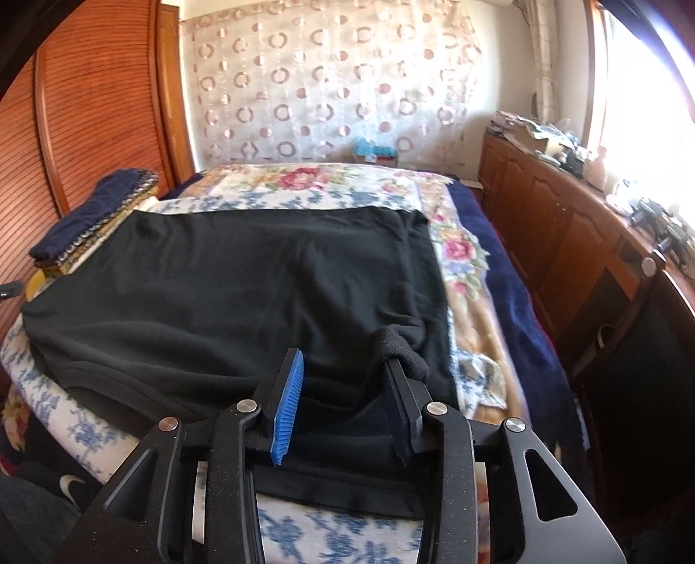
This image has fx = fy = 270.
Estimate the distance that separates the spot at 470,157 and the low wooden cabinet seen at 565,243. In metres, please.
1.22

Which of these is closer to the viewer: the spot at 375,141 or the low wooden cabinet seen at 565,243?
low wooden cabinet seen at 565,243

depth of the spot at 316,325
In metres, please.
0.21

